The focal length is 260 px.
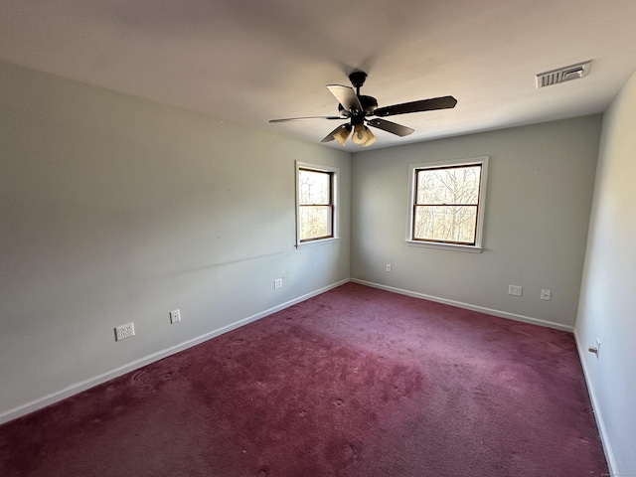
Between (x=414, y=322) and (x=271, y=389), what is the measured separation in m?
1.97

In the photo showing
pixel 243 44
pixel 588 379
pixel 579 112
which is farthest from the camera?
pixel 579 112

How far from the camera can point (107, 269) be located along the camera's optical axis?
7.16 ft

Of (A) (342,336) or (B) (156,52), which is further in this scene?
(A) (342,336)

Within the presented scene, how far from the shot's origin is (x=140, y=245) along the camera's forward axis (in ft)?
7.70

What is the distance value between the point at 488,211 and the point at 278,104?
113 inches

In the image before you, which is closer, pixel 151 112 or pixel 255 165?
pixel 151 112

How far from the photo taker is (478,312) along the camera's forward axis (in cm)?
359

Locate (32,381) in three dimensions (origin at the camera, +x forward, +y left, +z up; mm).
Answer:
(1901, 2053, -1025)

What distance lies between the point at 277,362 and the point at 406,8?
2.69 m

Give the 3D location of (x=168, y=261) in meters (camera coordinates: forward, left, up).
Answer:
(2.54, 1.43, -0.22)

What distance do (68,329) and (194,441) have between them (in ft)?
4.35

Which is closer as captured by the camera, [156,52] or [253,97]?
[156,52]

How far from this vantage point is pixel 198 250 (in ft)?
9.01

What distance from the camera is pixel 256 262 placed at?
3.33 meters

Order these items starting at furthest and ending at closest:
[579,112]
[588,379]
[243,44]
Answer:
[579,112], [588,379], [243,44]

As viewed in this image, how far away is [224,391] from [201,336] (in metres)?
0.89

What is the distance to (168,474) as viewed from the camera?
147 cm

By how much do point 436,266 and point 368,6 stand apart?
11.3ft

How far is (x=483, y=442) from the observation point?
1646 mm

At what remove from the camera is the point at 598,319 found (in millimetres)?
2066

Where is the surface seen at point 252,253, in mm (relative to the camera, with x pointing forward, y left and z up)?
(3271, 805, -190)

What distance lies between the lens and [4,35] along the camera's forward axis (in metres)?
1.41
